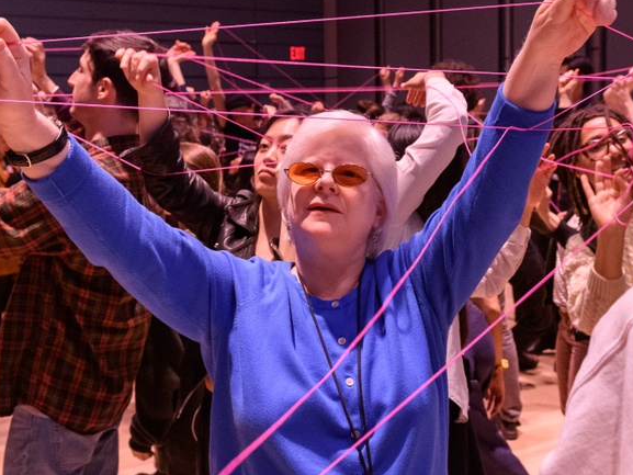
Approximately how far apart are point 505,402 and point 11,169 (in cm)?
408

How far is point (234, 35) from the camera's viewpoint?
29.3 ft

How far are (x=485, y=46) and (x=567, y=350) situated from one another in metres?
5.62

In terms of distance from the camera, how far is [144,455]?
247 centimetres

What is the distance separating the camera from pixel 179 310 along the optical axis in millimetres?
1220

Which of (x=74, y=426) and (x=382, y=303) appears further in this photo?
(x=74, y=426)

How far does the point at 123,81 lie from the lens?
202 cm

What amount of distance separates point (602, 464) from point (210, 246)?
172cm

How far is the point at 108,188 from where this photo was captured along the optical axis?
114 cm

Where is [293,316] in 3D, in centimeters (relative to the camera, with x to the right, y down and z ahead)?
(-4, 12, 124)

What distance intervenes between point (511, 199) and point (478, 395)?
113cm

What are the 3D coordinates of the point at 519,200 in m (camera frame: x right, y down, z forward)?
(0.30, -0.06, 1.18)

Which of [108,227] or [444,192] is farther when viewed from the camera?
[444,192]

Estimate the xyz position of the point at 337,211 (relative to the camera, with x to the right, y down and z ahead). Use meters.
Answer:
(0.03, -0.04, 1.28)

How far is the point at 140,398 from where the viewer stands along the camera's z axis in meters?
2.32

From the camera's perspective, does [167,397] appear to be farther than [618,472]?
Yes

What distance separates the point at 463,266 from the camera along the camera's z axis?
4.07 ft

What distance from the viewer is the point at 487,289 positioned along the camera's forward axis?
80.6 inches

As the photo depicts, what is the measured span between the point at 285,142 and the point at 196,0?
7.92 metres

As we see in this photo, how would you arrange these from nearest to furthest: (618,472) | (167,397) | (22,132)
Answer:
(618,472)
(22,132)
(167,397)

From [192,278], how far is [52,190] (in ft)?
0.83

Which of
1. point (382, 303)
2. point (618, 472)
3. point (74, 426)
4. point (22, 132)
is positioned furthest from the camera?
point (74, 426)

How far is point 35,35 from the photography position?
8.78m
